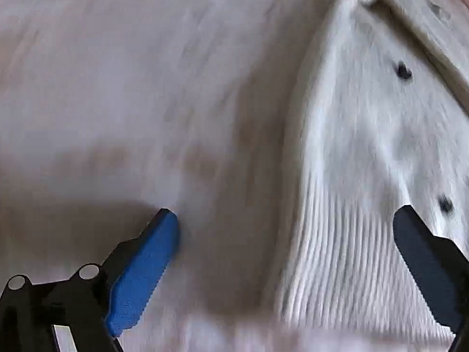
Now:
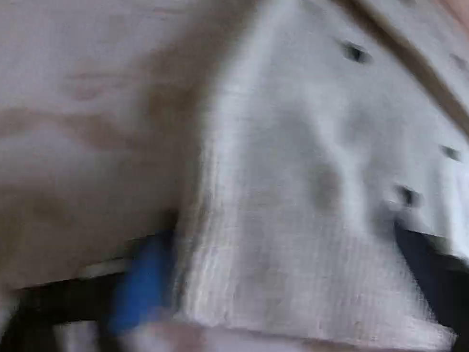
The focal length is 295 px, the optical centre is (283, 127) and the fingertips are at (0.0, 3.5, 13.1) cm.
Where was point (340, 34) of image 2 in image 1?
[387, 51]
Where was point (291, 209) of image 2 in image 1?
[365, 220]
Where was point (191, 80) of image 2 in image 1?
[277, 106]
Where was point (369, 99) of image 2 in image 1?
[414, 115]
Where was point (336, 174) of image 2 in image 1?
[394, 187]
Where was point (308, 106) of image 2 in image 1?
[369, 125]
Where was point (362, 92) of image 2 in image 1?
[408, 108]
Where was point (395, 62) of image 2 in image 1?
[432, 76]
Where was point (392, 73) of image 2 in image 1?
[431, 87]
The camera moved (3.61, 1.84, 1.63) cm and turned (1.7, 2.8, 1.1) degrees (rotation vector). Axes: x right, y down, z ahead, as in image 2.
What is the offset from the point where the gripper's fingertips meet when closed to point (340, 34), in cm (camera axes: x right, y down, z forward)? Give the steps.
Match in image 1: (387, 51)
Lens distortion: too large to triangulate
Depth by eye ~ 24.6 cm
Right of the camera ~ 4.9 cm
Down from the camera ~ -8.1 cm
From the fingertips = (right, down, depth) - fingertips = (4.9, -8.1, 24.6) - (0.0, 3.5, 13.1) = (4.9, -11.6, 11.5) cm
Between the fingers? no
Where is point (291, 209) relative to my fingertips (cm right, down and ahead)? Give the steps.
Match in image 1: (365, 220)
Lens distortion: too large to triangulate
Depth by eye ~ 13.2 cm
Right of the camera = (x - centre x) * depth / focal length = (291 - 283) * 13.2 / 295 = 0.4 cm
Down from the camera = (y - centre y) * depth / focal length = (209 - 127) * 13.2 / 295 = 3.7 cm
From the fingertips = (right, down, depth) - fingertips = (0.4, 3.7, 13.2) - (0.0, 3.5, 13.1) = (0.4, 0.2, 0.1) cm
Between the fingers? yes
